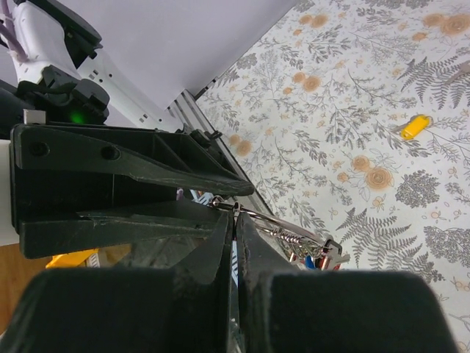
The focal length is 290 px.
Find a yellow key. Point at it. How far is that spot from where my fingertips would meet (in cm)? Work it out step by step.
Where the fingertips would meet: pixel (236, 215), depth ~ 14.9 cm
Yellow key: pixel (420, 121), depth ~ 47.0 cm
Ahead = object depth - fingertip depth = 47.0 - 14.9 = 32.1 cm
Right of the fingertips ~ 30.3 cm
Down from the fingertips ~ -11.5 cm
Total distance = sqrt(ahead**2 + right**2 + down**2) = sqrt(32.1**2 + 30.3**2 + (-11.5)**2) = 45.6 cm
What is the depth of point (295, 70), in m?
0.66
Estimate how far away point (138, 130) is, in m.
0.19
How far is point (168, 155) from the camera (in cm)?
18.3
